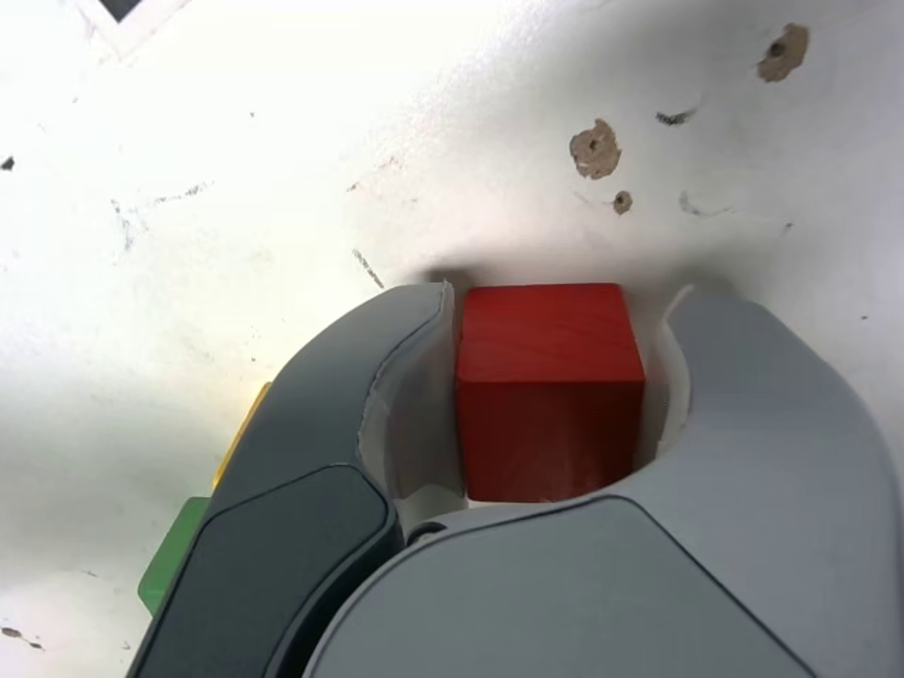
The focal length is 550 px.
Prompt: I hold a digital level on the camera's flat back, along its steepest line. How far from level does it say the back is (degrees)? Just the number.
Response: 36

